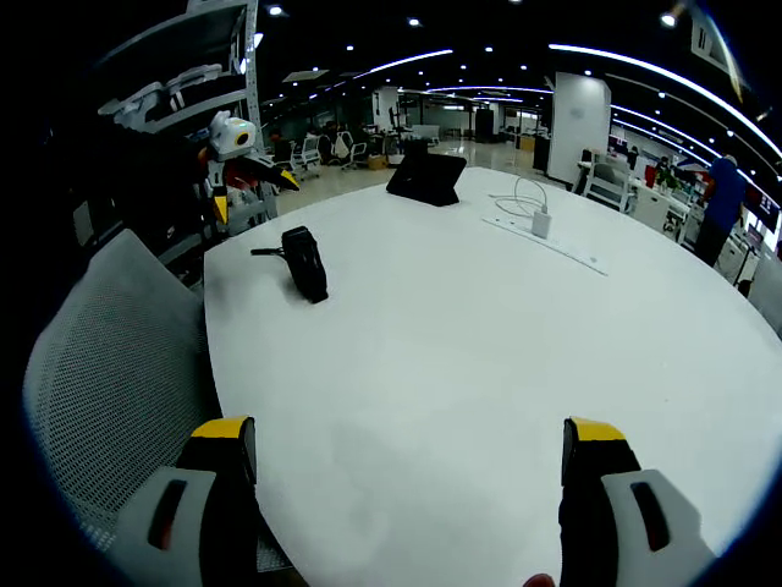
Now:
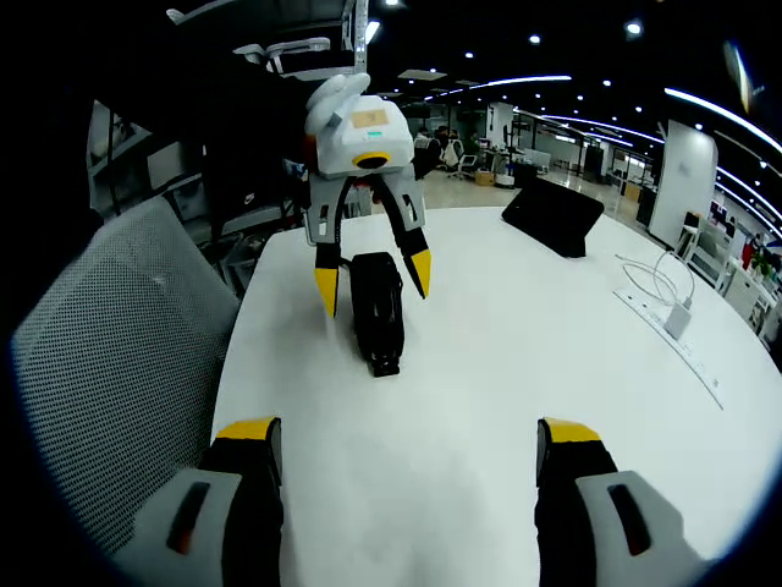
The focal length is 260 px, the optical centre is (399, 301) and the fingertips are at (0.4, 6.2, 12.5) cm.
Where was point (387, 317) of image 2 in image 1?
[312, 261]
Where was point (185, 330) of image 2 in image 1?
[167, 328]
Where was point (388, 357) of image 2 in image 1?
[318, 291]
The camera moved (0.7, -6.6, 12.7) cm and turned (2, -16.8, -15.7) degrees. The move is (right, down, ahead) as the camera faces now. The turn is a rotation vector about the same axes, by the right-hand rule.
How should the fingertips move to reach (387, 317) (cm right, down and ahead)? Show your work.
In image 1: (312, 261)
Lens distortion: small
Corrected for the turn = (312, 261) rotated by (-2, 16.8, 15.7) degrees = (403, 261)
Disparity in y = 261 - 317 = -56 px
Pixels from centre = 261 - 301 = -40 px
Depth = (focal length * move down - pixels from centre * move ahead) / disparity = (260 * (-6.6) - (-40) * 12.7) / (-56) = (-1716 - (-508)) / (-56) = -1208 / (-56) = 21.6 cm
Right of the camera = (x - centre x) * depth / focal length = (387 - 399) * 21.6 / 260 = -1.0 cm
Down from the camera = (y - centre y) * depth / focal length = (317 - 301) * 21.6 / 260 = 1.3 cm
Offset = (right, down, depth) - fingertips = (-1.0, 1.3, 21.6) - (0.4, 6.2, 12.5) = (-1.4, -4.9, 9.1) cm
Between the fingers? no
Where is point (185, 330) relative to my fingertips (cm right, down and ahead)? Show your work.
In image 1: (167, 328)
Lens distortion: too large to triangulate
Estimated depth: about 22.0 cm
Right of the camera: about -24.5 cm
Down from the camera: about 3.4 cm
Offset = (right, down, depth) - fingertips = (-24.5, 3.4, 22.0) - (0.4, 6.2, 12.5) = (-24.9, -2.8, 9.5) cm
Between the fingers? no
